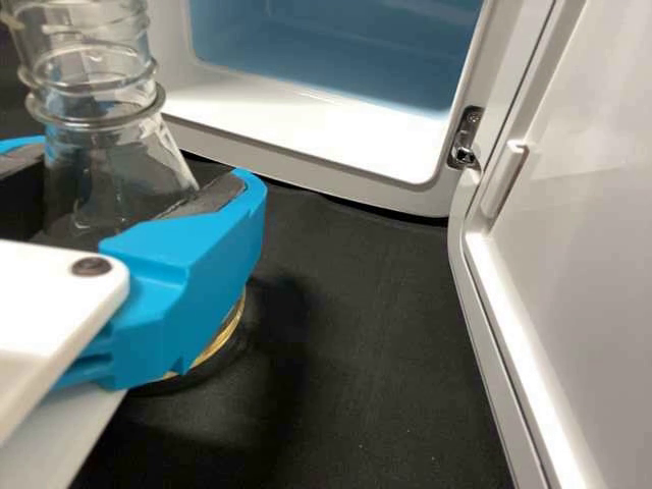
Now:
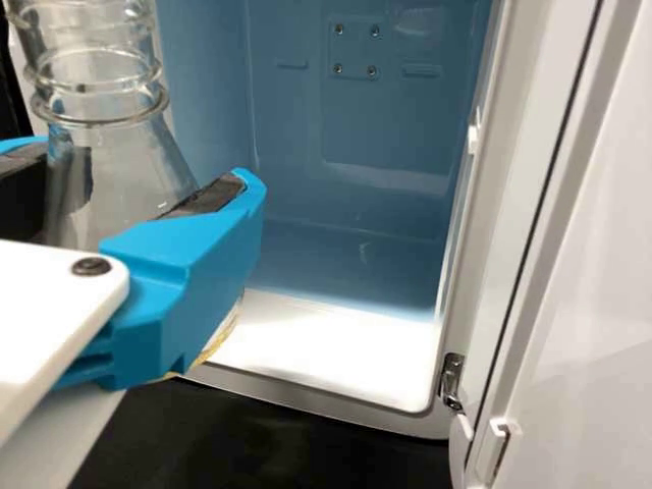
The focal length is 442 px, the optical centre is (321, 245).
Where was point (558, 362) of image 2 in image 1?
[609, 25]
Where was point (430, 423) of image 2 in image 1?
[433, 197]
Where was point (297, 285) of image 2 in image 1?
[303, 81]
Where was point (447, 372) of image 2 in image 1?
[462, 131]
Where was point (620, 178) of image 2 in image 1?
out of view
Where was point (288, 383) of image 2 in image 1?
[290, 154]
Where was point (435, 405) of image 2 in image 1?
[441, 175]
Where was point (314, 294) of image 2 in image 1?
[320, 89]
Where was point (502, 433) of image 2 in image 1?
[520, 150]
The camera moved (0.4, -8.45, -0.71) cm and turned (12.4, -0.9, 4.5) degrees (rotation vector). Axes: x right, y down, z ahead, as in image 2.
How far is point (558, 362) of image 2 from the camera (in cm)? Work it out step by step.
In image 1: (609, 25)
Lens distortion: small
With the camera's turn undone = (609, 25) rotated by (-12.4, 0.9, -4.5) degrees = (581, 113)
Disparity in y = 113 − 362 = -249 px
Pixels from centre = 113 − 245 = -132 px
Depth = (focal length × move down − pixels from centre × move ahead) ÷ disparity = (442 × (-8.45) − (-132) × (-0.71)) ÷ (-249) = (-3734.9 − 93.72) ÷ (-249) = -3828.62 ÷ (-249) = 15.4 cm
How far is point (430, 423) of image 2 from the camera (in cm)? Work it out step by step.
In image 1: (433, 197)
Lens distortion: small
With the camera's turn undone = (433, 197) rotated by (-12.4, 0.9, -4.5) degrees = (440, 284)
Disparity in y = 284 − 423 = -139 px
Pixels from centre = 284 − 245 = 39 px
Depth = (focal length × move down − pixels from centre × move ahead) ÷ disparity = (442 × (-8.45) − 39 × (-0.71)) ÷ (-139) = (-3734.9 − (-27.69)) ÷ (-139) = -3707.21 ÷ (-139) = 26.7 cm
